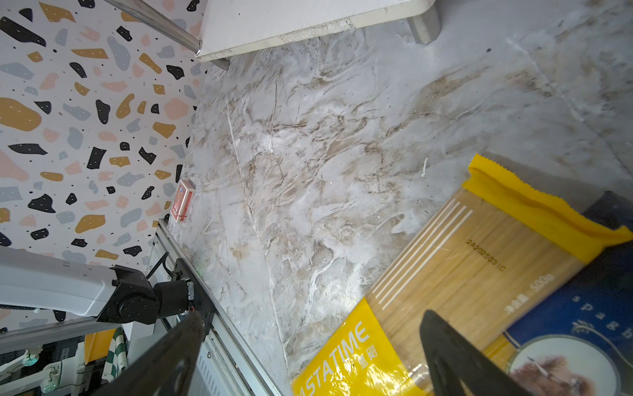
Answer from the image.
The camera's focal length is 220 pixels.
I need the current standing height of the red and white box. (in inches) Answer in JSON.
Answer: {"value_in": 0.7}
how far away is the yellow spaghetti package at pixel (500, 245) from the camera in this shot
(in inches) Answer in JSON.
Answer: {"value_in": 6.0}
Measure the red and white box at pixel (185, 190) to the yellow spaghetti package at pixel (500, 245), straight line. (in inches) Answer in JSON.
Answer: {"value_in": 23.1}
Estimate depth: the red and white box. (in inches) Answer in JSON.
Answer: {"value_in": 21.3}
